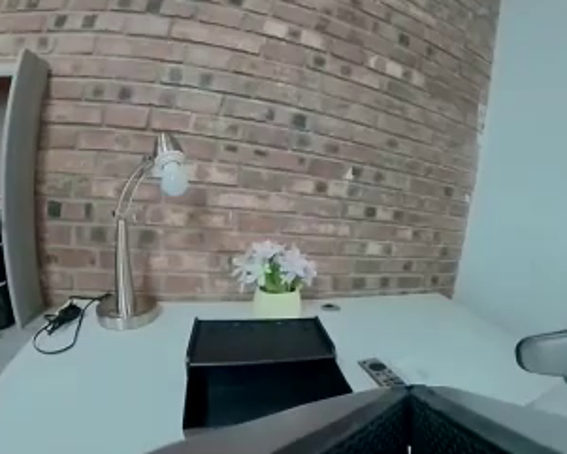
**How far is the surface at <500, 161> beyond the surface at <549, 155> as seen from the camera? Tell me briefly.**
By about 20.1 centimeters.

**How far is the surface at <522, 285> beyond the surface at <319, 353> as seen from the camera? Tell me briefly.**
By about 21.0 centimeters.

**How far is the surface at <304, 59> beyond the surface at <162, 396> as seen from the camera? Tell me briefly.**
By about 32.3 centimeters.

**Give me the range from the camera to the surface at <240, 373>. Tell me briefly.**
45.8 centimeters from the camera.

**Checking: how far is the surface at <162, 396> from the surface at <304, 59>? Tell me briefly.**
Approximately 84.4 centimeters.

